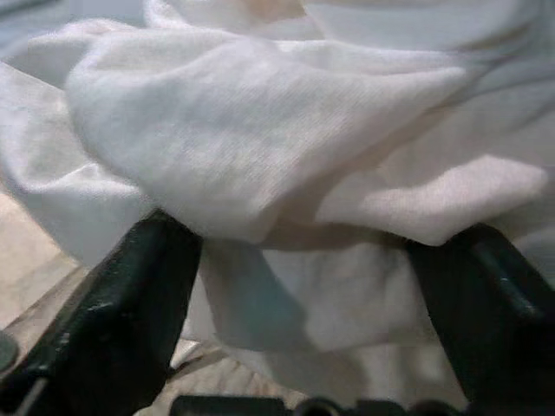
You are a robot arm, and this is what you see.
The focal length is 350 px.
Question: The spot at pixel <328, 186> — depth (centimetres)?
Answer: 7.2

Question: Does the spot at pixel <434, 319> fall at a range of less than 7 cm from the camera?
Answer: no

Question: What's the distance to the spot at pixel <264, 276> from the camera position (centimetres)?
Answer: 9.3

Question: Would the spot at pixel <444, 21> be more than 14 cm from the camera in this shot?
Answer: no

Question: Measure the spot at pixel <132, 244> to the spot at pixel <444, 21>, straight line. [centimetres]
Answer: 8.1

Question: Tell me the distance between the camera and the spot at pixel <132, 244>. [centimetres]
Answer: 6.9

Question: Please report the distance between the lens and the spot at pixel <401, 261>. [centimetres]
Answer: 8.8

